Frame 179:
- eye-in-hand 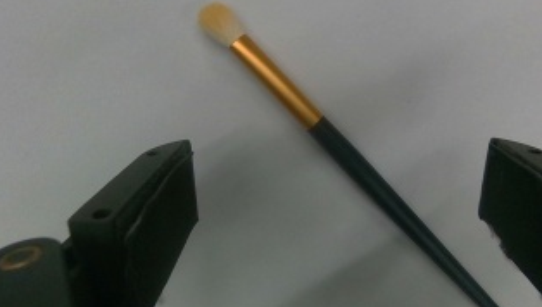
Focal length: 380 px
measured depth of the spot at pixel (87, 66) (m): 0.12
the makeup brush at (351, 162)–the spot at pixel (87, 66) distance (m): 0.09
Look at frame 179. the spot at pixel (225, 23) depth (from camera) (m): 0.12
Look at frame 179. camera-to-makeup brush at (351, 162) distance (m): 0.12
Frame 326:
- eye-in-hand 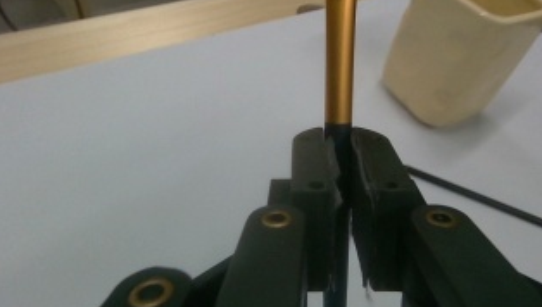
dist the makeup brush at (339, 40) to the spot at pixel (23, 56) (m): 0.36
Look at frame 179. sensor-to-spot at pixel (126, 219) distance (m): 0.07
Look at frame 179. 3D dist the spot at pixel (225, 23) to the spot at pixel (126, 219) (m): 0.07
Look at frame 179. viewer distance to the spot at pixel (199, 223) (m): 0.13
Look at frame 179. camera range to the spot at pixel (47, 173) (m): 0.12
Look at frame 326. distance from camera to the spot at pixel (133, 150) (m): 0.27
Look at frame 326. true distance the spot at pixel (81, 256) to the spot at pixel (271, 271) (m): 0.19
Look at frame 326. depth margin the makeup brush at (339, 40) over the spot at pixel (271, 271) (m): 0.02
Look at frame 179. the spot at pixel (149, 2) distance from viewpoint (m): 0.12
